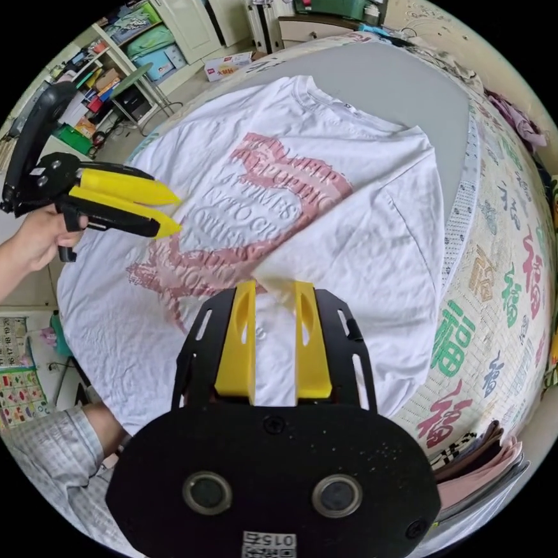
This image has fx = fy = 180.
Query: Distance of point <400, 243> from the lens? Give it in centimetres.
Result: around 23.6cm
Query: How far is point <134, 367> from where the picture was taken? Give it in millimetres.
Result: around 254mm
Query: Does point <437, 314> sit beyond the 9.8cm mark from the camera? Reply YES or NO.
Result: YES
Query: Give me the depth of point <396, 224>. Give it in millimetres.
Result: around 237mm
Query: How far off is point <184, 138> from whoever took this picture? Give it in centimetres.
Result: around 29.3cm
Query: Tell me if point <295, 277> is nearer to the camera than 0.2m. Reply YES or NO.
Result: NO
